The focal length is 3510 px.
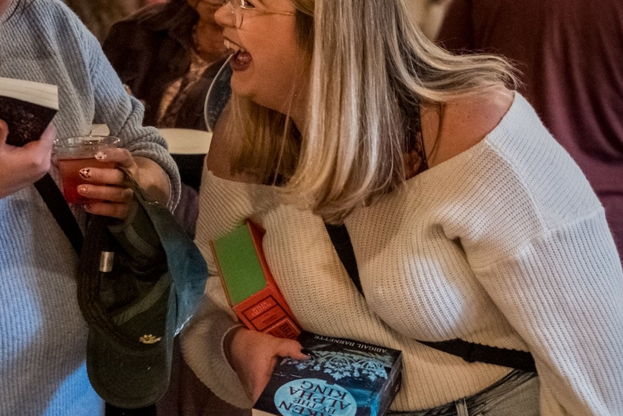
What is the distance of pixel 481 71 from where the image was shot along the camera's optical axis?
5.02 m

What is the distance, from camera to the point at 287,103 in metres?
4.98

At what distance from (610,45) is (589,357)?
2.25 meters

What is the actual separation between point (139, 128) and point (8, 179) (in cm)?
98

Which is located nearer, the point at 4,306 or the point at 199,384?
the point at 4,306

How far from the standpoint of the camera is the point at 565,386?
15.5 feet

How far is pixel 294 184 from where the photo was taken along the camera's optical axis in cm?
491

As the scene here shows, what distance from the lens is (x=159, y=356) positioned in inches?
183

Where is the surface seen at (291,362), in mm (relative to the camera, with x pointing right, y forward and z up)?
(-28, 4797, -211)

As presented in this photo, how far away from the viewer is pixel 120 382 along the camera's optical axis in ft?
15.1

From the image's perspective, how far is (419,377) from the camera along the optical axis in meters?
4.84

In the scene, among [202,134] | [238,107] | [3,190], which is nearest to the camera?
[3,190]

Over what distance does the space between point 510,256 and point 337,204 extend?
0.28m

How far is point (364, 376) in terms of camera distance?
471 cm

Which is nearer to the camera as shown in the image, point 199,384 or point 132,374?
point 132,374

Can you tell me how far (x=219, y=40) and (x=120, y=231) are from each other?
81.0 inches

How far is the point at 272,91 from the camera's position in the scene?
16.2 ft

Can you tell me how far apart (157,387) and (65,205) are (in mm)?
270

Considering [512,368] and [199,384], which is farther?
[199,384]

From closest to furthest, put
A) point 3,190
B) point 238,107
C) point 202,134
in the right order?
point 3,190
point 238,107
point 202,134

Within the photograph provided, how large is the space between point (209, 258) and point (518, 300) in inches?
27.3

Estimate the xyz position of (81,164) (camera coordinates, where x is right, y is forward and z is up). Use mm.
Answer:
(-301, 4593, 57)

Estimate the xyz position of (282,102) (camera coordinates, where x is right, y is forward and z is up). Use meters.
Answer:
(-0.04, 4.98, 0.15)
